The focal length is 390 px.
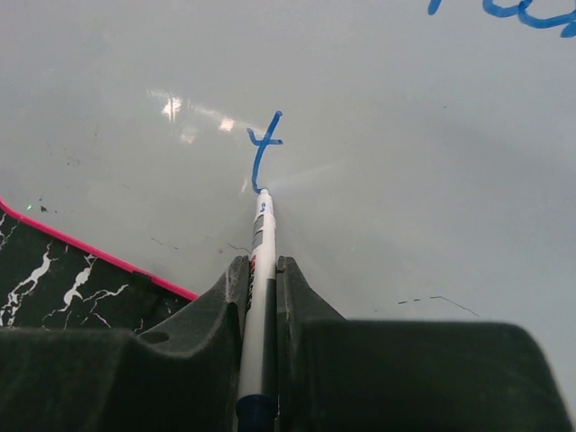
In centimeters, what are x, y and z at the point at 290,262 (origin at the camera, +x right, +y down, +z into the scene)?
(0.1, 1.6, 13.5)

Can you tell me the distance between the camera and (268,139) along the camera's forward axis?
0.19 m

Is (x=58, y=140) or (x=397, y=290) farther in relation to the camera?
(x=58, y=140)

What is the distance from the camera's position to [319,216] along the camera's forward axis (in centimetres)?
20.0

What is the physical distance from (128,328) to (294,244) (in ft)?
0.48

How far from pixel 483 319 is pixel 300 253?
0.328 feet

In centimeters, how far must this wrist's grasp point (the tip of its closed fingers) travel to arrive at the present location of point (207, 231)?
9.0

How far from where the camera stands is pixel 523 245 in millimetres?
171

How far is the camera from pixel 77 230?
0.27 m

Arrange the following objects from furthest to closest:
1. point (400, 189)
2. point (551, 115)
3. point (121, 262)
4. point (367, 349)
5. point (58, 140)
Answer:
point (121, 262), point (58, 140), point (400, 189), point (551, 115), point (367, 349)

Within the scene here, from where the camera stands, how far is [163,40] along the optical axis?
19.3 cm

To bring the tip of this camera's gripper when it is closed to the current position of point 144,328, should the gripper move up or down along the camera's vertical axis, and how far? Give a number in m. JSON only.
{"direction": "down", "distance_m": 0.060}

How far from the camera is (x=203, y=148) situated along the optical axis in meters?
0.21

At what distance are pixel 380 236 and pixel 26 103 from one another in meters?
0.23

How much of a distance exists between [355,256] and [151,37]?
151mm

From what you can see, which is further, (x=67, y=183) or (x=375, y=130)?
(x=67, y=183)

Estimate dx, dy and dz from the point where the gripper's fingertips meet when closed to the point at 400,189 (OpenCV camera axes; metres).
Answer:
(0.061, -0.031, 0.031)

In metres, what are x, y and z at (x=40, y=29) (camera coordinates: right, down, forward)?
(-0.139, -0.104, 0.215)

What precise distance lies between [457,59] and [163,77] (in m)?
0.14

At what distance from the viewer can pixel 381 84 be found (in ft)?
0.54

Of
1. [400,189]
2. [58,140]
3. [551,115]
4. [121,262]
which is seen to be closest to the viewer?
[551,115]

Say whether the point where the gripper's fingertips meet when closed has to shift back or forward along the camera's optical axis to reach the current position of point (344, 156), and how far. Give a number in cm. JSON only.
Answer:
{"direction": "forward", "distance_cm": 3.4}

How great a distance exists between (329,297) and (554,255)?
0.356 ft

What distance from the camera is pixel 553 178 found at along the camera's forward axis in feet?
0.51

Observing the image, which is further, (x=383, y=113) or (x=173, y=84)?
(x=173, y=84)

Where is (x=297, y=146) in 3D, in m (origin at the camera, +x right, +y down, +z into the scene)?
(0.005, -0.034, 0.189)

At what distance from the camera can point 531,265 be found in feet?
0.57
